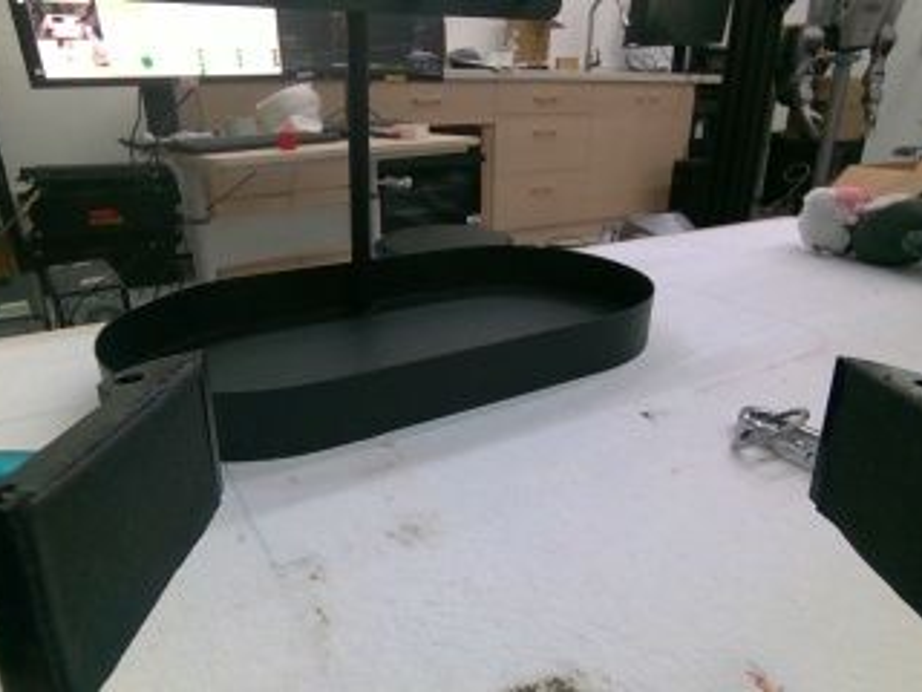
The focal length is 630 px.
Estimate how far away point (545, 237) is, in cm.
324.7
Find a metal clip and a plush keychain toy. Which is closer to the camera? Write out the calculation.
Metal clip: pixel (776, 431), depth ≈ 24.8 cm
Plush keychain toy: pixel (894, 232), depth ≈ 48.6 cm
Comparison: 24.8 < 48.6
Closer: metal clip
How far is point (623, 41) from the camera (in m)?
3.403
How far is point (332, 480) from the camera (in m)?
0.231
